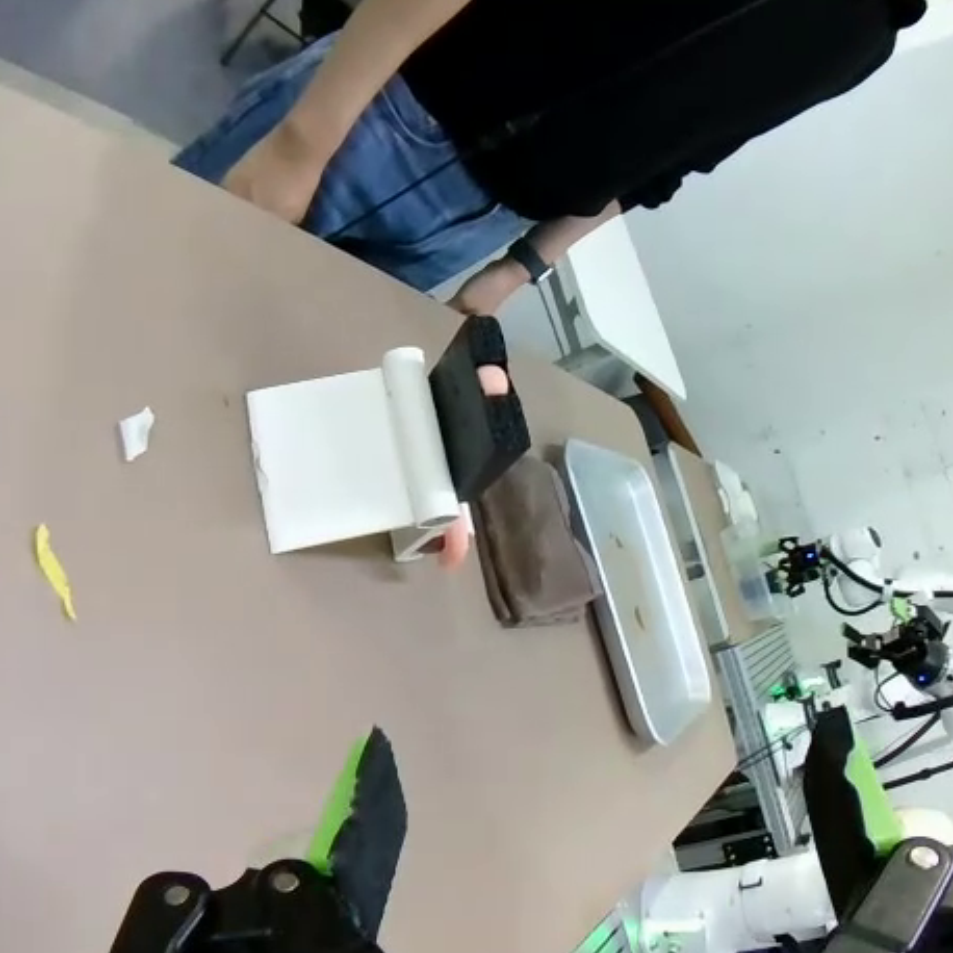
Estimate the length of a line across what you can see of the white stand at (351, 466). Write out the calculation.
Real size ≈ 11.3 cm
Edge pixels: (258, 488), (442, 445)
Apparent size = √((442 - 258)² + (488 - 445)²) = 189 px
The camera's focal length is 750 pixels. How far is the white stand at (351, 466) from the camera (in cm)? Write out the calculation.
Distance = focal length · real size / apparent size = 750 · 11.3 / 189 = 44.8 cm
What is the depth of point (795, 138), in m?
2.446
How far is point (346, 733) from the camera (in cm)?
41.7
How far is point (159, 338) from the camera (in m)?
0.384
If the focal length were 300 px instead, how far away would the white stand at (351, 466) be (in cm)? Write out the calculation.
Distance = focal length · real size / apparent size = 300 · 11.3 / 189 = 17.9 cm
